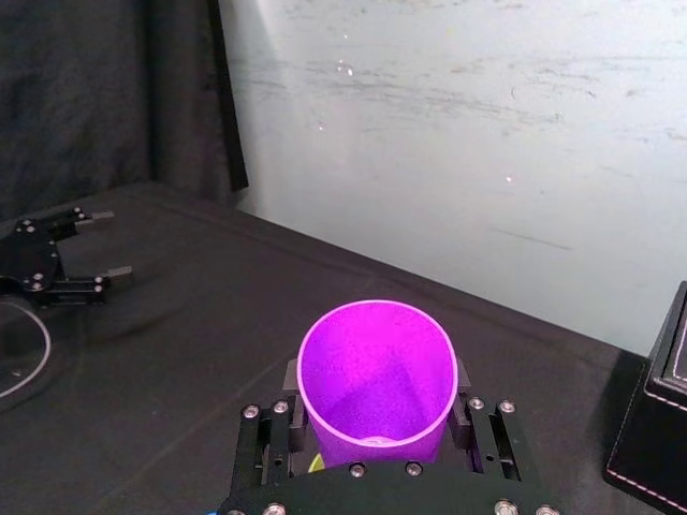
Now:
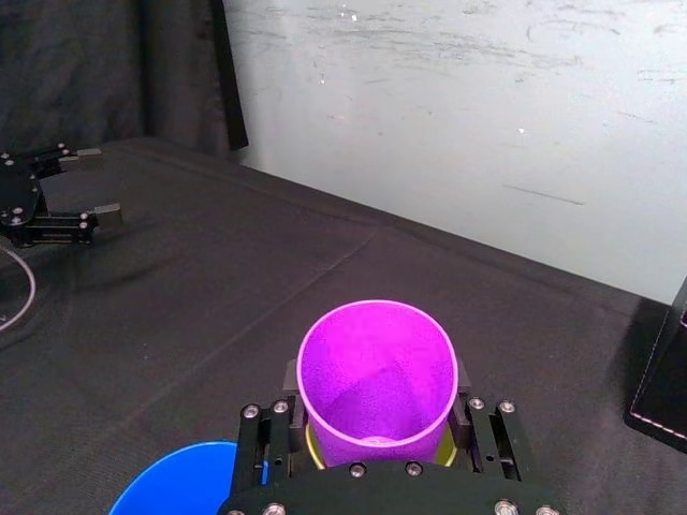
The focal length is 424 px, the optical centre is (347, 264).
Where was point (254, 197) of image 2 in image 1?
[256, 247]
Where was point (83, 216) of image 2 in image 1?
[97, 279]
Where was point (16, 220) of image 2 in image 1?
[37, 286]
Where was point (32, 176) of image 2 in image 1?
[51, 241]
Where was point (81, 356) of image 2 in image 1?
[92, 412]
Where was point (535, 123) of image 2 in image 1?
[521, 173]
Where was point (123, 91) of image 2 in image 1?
[131, 140]
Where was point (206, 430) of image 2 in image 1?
[211, 488]
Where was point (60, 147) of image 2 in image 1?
[76, 211]
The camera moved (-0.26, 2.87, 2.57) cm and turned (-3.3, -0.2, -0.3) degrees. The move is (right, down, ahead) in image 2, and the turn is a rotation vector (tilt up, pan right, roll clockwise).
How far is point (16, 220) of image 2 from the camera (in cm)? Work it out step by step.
Same point in image 1: (37, 286)
Lens distortion: small
Corrected for the turn = (37, 286) rotated by (3.3, 0.2, 0.3) degrees = (40, 260)
Parallax in y = 260 - 220 = 40 px
Pixels from centre = 260 - 264 = -4 px
Depth = (focal length * move down - pixels from centre * move ahead) / parallax = (424 * 2.87 - (-4) * 2.57) / 40 = (1216.88 - (-10.28)) / 40 = 1227.16 / 40 = 30.7 cm
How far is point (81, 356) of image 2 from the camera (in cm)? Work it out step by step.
Same point in image 1: (92, 412)
Lens distortion: small
Corrected for the turn = (92, 412) rotated by (3.3, 0.2, 0.3) degrees = (98, 384)
Parallax in y = 384 - 356 = 28 px
Pixels from centre = 384 - 264 = 120 px
Depth = (focal length * move down - pixels from centre * move ahead) / parallax = (424 * 2.87 - 120 * 2.57) / 28 = (1216.88 - 308.4) / 28 = 908.48 / 28 = 32.4 cm
